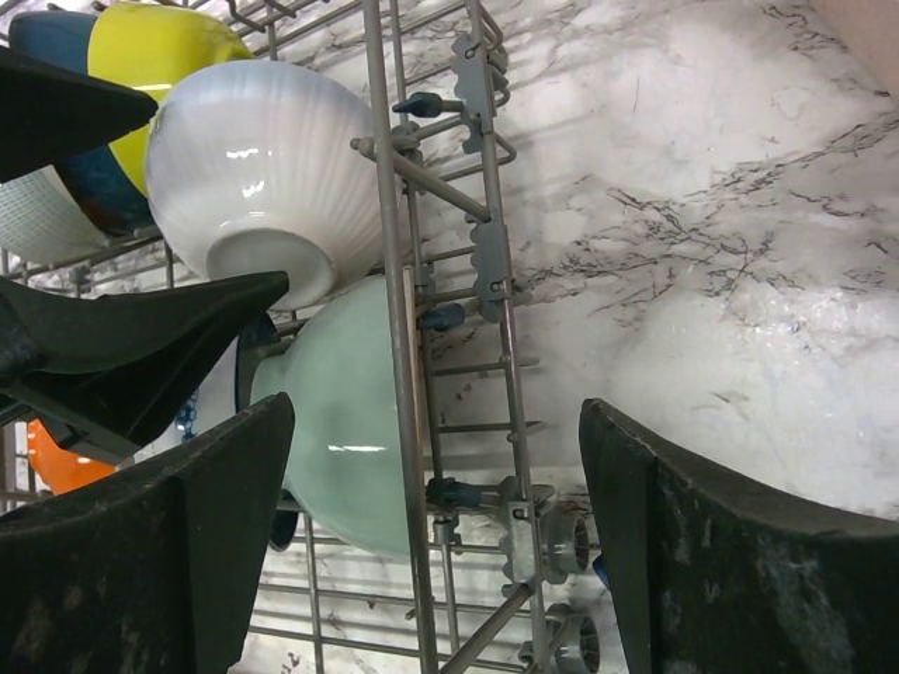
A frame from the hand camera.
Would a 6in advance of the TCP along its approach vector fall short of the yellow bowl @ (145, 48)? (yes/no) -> Yes
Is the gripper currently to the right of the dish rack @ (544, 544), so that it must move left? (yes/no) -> No
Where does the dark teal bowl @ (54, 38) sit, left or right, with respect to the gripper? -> Left, no doubt.
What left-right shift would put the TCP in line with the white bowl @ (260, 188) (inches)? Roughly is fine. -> Something like 3in to the left.
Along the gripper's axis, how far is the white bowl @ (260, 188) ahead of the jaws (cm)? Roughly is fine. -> Approximately 10cm.
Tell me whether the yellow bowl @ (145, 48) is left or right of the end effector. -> Left, I think.
